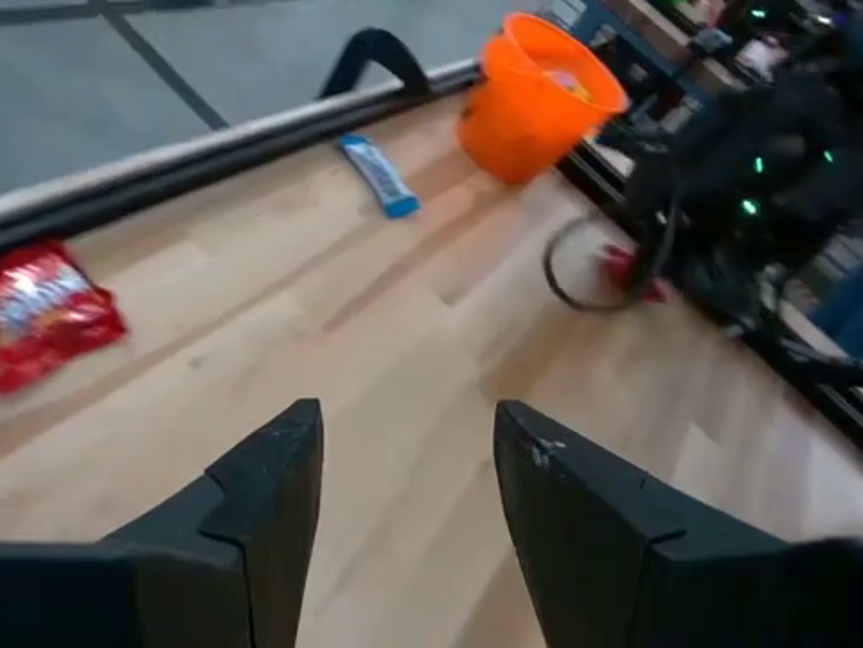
(1) If this photo were mirrored horizontally, on which side of the red pack would the gripper appear, right or left?
(A) right (B) left
Solution: B
(2) If the gripper is at the image centre, which way, right or left, must it move in the image to reach the red pack?
(A) right (B) left
Solution: B
